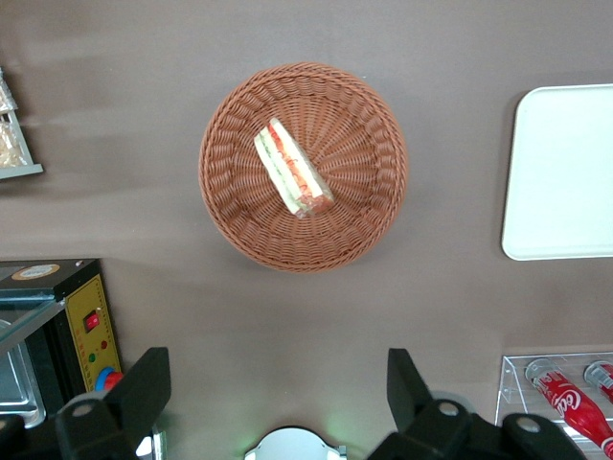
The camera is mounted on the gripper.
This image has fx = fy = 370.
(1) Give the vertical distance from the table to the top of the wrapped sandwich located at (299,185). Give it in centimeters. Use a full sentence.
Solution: Measured up from the table, the highest point of the wrapped sandwich located at (299,185) is at 12.8 cm.
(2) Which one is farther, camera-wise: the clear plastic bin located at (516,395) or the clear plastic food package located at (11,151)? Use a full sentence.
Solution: For the clear plastic bin located at (516,395) versus the clear plastic food package located at (11,151), the deeper object is the clear plastic bin.
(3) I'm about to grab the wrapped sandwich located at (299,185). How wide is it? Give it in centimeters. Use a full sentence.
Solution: The span of the wrapped sandwich located at (299,185) from edge to edge is 5.5 cm.
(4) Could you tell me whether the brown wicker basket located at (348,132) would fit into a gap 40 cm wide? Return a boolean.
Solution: True
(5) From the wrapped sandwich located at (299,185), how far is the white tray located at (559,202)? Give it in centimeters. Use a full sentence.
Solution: Measured point to point, the wrapped sandwich located at (299,185) and the white tray located at (559,202) are 42.7 cm apart.
